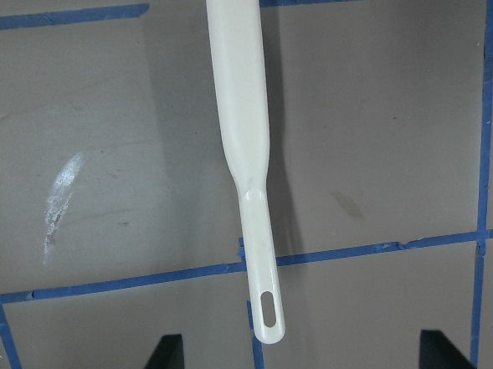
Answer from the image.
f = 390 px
Vertical offset of the brush handle at pixel (235, 31) w.r.t. gripper axis, gripper frame. (Unit: metres) A rough figure will do.
=> 0.17 metres up
is the gripper right of the brush handle at pixel (235, 31)
=> yes
How far away along the pointing direction is the brush handle at pixel (235, 31) from the gripper fingertips in metres? A rough figure will do.
=> 0.14 metres
